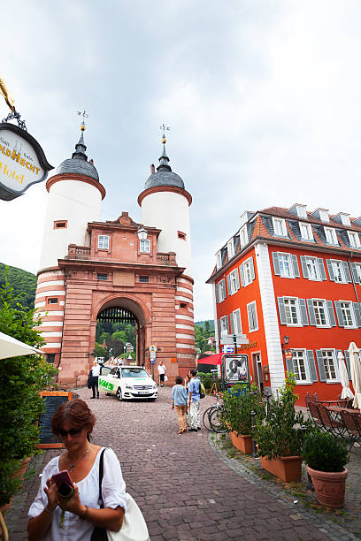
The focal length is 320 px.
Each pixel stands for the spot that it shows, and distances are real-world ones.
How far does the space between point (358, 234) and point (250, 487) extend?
80.3ft

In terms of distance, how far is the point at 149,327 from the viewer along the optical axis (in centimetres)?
2478

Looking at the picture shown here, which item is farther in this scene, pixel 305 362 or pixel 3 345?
pixel 305 362

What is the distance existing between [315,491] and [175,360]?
19964 mm

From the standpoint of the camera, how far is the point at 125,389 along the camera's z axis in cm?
1525

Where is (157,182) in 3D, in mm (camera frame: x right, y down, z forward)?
(-2321, -8714, 31328)

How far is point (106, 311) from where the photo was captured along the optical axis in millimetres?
28125

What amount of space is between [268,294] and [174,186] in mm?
15829

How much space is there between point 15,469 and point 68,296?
2054 cm

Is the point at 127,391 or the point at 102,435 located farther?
the point at 127,391

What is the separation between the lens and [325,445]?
496 cm

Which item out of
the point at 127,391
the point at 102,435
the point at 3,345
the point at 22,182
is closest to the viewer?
the point at 3,345

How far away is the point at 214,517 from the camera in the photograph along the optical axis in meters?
4.34

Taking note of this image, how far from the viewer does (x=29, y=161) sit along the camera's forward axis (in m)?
5.51

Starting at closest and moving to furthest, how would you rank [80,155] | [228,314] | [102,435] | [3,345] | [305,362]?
[3,345], [102,435], [305,362], [228,314], [80,155]

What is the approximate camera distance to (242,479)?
582cm

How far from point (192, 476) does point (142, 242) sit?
2222 cm

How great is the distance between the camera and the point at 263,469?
6301mm

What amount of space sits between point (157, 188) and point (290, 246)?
1474 cm

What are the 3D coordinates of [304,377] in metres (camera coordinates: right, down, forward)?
(7.52, 6.51, 19.16)

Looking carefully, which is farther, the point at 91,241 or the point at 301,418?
the point at 91,241

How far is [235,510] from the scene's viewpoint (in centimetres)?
455

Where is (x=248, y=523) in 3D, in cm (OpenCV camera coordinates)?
(89, 334, 418)
